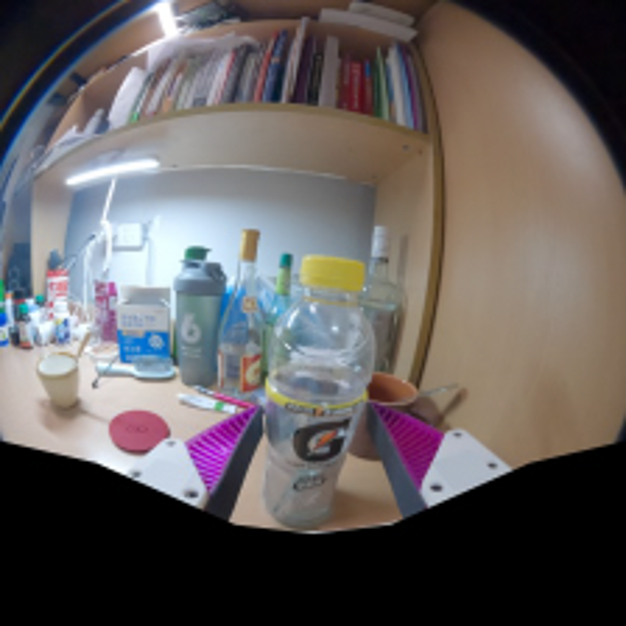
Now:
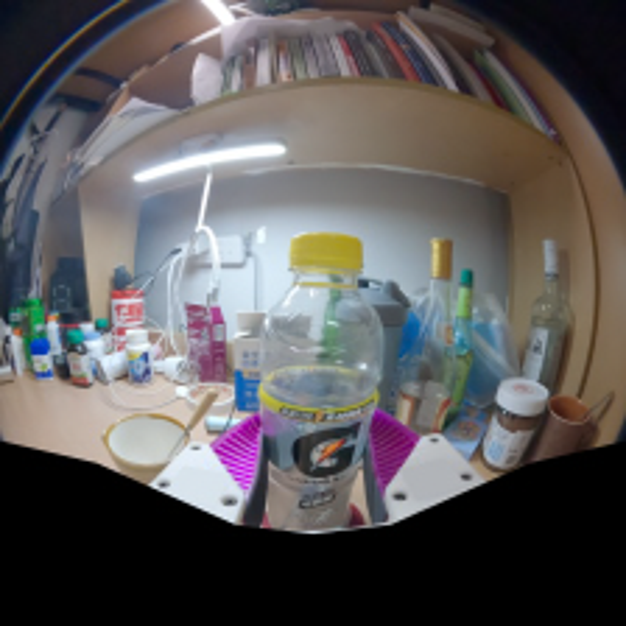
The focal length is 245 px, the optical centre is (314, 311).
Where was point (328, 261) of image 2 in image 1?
moved
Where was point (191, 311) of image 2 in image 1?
[98, 287]
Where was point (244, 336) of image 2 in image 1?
[124, 303]
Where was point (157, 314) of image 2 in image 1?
[77, 289]
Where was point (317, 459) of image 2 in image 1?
moved
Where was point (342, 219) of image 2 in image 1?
[218, 209]
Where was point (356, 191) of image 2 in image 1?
[234, 185]
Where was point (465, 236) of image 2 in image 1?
[331, 224]
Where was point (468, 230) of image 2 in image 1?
[335, 219]
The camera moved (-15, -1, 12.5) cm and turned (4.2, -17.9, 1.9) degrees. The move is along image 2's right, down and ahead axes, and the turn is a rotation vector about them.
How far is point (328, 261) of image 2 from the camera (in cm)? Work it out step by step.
In image 1: it moved, so can't triangulate
Depth by eye ≈ 10.5 cm
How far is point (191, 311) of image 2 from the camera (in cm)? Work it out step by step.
In image 1: (98, 287)
Lens distortion: too large to triangulate
Depth by eye ≈ 45.6 cm
